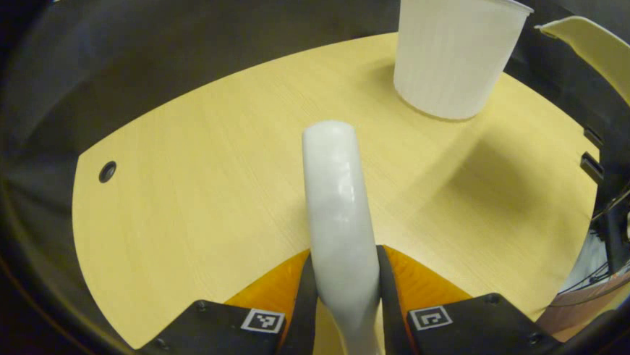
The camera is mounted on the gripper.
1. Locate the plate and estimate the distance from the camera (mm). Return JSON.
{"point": null, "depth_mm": null}
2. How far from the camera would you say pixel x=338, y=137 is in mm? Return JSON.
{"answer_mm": 142}
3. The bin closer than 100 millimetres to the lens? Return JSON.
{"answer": false}
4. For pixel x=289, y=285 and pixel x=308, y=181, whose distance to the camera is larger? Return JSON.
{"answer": "pixel x=308, y=181"}
